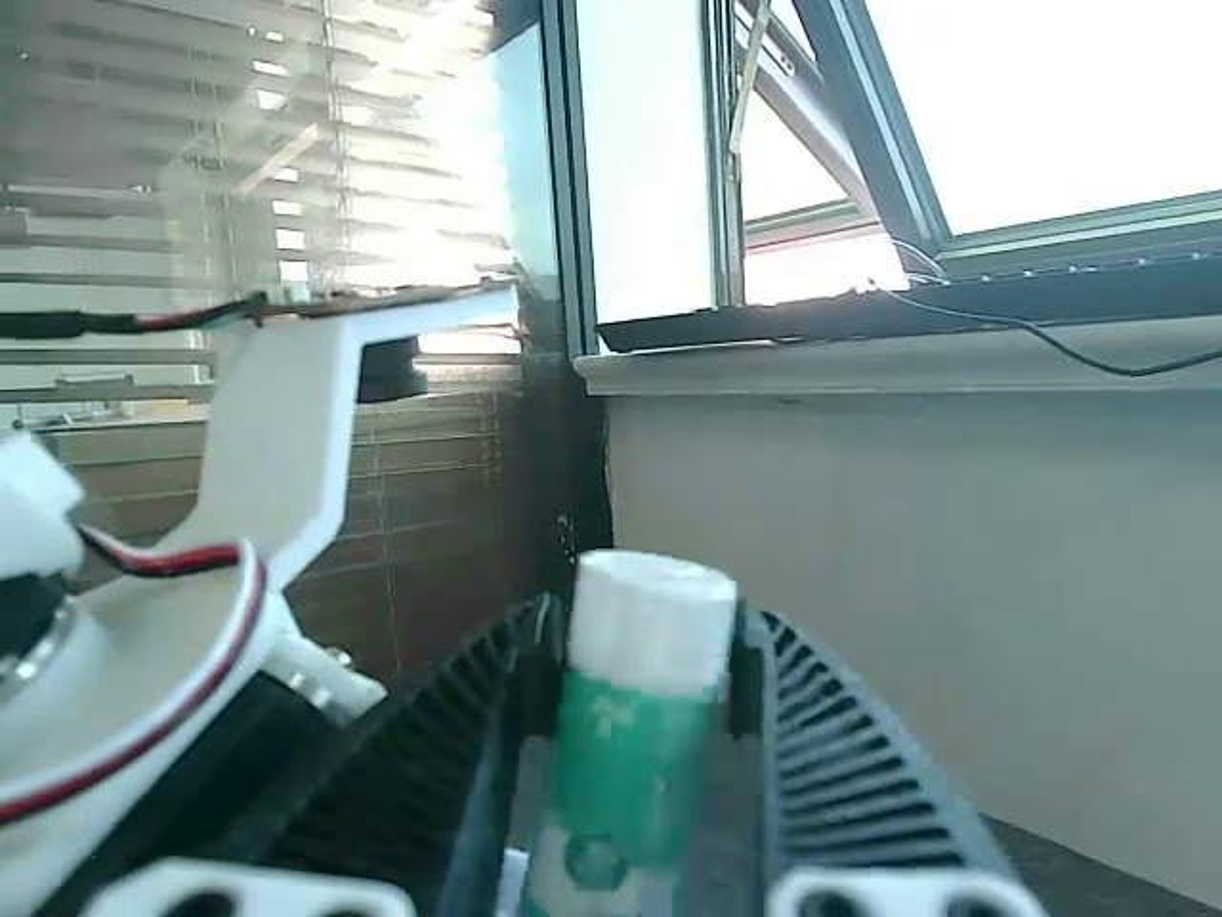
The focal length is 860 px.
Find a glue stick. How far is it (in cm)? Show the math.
Location: (652, 625)
Opposite edges: (559, 730), (702, 754)
Span in the image = √((702 - 559)² + (754 - 730)²) = 145 px
Physical span ≈ 2.0 cm
Distance from the camera = focal length · physical span / span in the image = 860 · 2.0 / 145 = 11.9 cm
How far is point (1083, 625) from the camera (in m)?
0.43
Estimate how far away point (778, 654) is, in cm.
11.7
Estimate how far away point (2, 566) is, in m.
0.09
